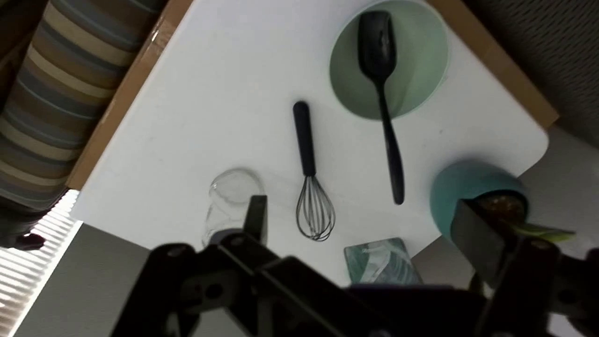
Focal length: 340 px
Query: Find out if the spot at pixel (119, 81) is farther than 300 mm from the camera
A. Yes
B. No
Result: A
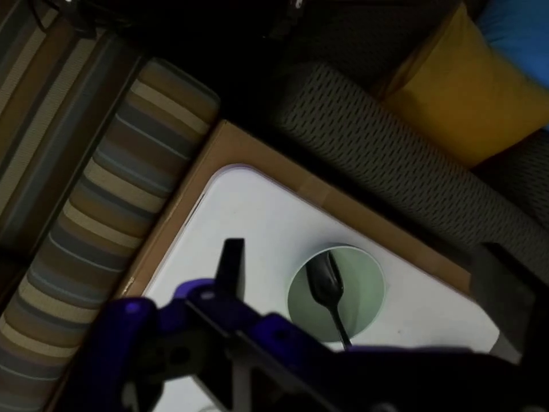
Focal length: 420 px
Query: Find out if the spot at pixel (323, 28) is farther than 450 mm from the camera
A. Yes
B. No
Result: A
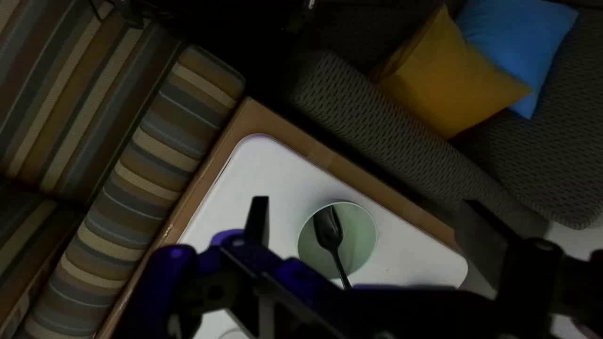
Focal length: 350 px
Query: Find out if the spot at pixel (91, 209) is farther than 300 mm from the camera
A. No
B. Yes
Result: B
